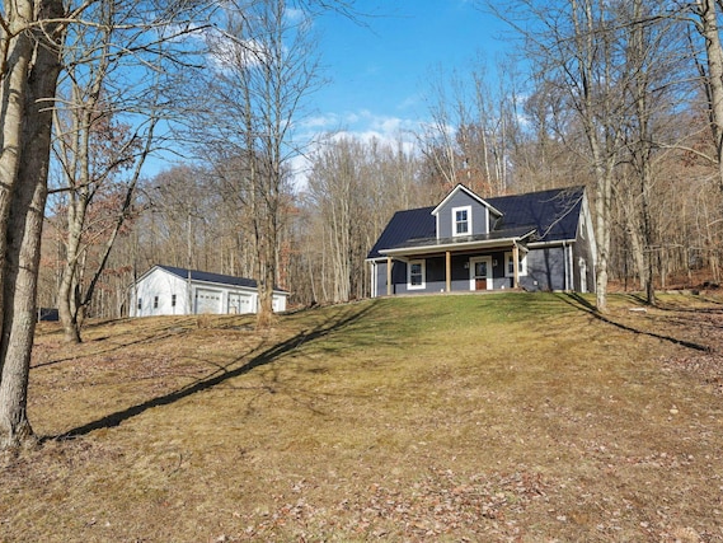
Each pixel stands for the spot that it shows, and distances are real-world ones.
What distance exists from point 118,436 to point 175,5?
16.6 feet

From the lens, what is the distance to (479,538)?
339 centimetres

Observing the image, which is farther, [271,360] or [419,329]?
[419,329]

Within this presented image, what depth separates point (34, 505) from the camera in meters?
3.77

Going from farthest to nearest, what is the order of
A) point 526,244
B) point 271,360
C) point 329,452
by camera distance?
point 526,244 > point 271,360 > point 329,452

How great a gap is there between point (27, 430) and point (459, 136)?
3254cm

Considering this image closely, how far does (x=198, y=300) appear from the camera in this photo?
103ft

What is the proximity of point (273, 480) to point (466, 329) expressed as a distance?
31.6 feet

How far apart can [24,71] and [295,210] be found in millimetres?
33843

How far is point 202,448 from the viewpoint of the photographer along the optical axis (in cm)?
512

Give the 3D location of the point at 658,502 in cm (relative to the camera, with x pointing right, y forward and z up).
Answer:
(250, 383, -195)

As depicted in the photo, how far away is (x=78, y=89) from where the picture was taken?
33.1 feet

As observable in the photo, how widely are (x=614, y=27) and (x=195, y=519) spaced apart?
929cm

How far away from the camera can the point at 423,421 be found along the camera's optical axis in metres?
6.15

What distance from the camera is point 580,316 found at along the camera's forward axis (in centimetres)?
1363

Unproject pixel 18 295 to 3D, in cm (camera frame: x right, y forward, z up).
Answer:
(-355, 460, -25)

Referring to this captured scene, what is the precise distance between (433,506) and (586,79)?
1394 centimetres

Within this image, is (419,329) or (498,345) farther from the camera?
(419,329)

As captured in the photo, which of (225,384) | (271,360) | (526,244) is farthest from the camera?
(526,244)

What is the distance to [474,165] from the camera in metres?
32.9

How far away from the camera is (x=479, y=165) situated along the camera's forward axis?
32921 millimetres

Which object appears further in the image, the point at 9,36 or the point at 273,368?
the point at 273,368

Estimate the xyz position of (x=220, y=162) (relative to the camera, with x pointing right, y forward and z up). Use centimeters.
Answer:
(-381, 1209, 295)
